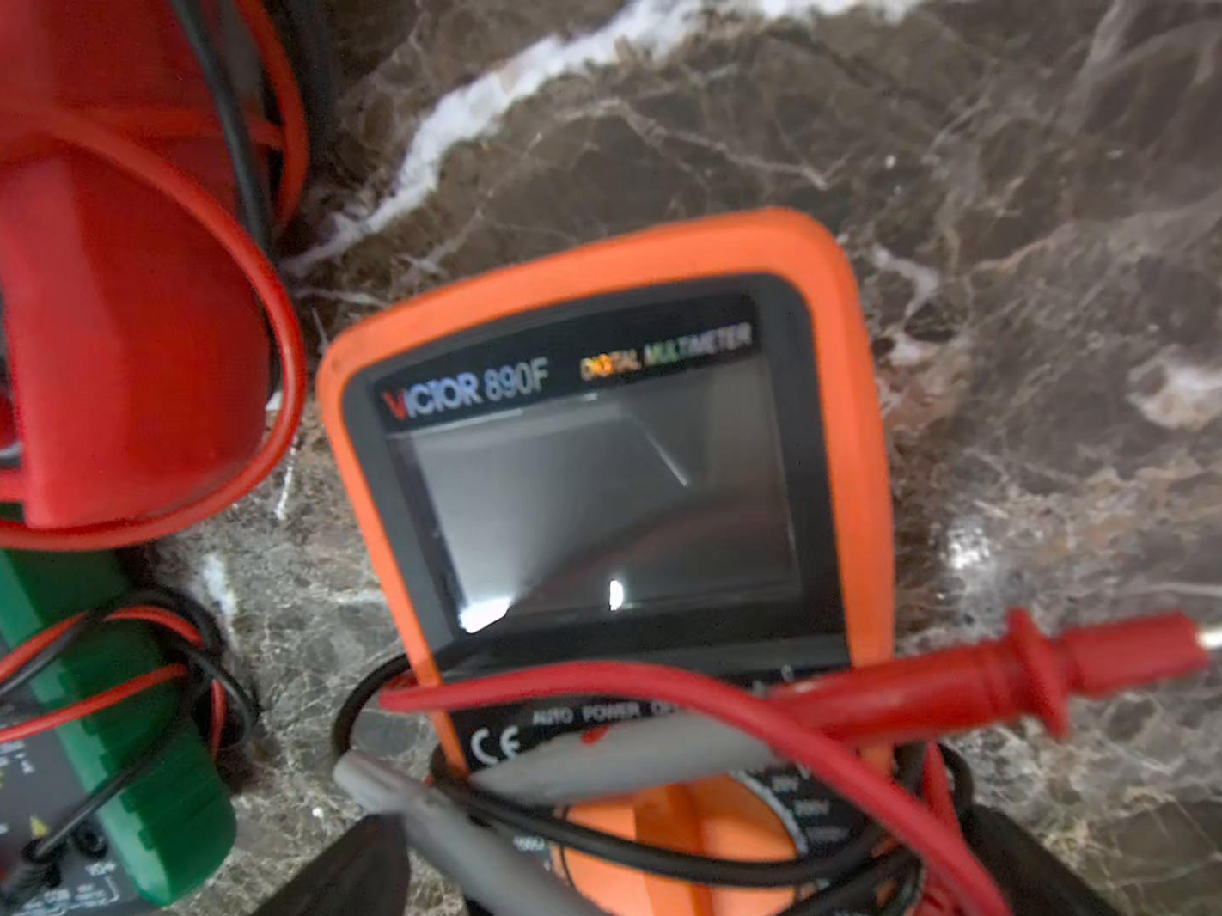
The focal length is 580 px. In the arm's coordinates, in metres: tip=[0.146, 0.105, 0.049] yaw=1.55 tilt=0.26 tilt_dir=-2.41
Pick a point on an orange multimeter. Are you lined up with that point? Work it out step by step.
Orange multimeter: pixel (522, 377)
Where the gripper would land: (681, 847)
Error right in the image ~ -0.023 m
Error up in the image ~ 0.070 m
Image right, in the arm's axes = (cos(yaw), sin(yaw)) = (cos(1.55), sin(1.55)) = (0.021, 1.000)
Image up, in the arm's axes = (-sin(yaw), cos(yaw)) = (-1.000, 0.021)
Move = error right * image right + error up * image up = -0.023 * (0.021, 1.000) + 0.070 * (-1.000, 0.021) = (-0.070, -0.022) m
Goal = tip + move = (0.146, 0.105) + (-0.070, -0.022) = (0.076, 0.083) m
Length of the move = sqrt((-0.070)**2 + (-0.022)**2) = 0.073 m
Lined up (within 0.02 m)? 0.073 >= 0.02, so no
